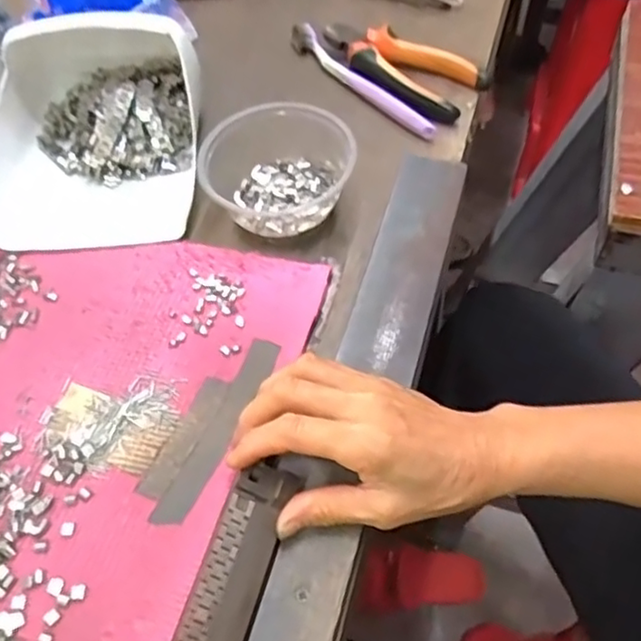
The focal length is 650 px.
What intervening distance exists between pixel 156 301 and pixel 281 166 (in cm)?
14.0

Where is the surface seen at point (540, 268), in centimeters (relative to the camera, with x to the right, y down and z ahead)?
(33.7, -8.0, 99.7)

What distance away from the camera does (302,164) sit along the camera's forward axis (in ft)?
1.589

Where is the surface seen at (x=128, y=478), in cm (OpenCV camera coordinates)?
(-10.9, 8.9, 36.8)

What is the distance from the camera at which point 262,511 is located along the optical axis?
345 millimetres

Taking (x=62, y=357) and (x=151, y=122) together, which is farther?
(x=151, y=122)

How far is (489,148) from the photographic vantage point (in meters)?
1.644

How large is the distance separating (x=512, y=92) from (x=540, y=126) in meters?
0.275

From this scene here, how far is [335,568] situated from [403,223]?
0.239 meters

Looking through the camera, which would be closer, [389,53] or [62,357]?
[62,357]

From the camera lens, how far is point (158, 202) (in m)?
0.492

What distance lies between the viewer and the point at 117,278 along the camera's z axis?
448mm

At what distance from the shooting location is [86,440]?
381 mm

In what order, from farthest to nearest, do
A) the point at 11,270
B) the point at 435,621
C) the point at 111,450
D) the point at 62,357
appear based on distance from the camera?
the point at 435,621 → the point at 11,270 → the point at 62,357 → the point at 111,450

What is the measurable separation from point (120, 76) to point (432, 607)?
33.00 inches

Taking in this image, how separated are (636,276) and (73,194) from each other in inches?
18.33

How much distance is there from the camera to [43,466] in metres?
0.374

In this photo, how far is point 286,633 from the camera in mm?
331

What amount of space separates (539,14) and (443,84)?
49.56 inches

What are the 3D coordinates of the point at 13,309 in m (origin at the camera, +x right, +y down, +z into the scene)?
(-0.207, -0.008, 0.439)

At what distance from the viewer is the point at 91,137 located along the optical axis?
0.509 m

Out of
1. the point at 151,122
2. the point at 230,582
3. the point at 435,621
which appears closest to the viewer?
the point at 230,582

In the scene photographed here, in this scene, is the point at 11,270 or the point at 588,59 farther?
the point at 588,59
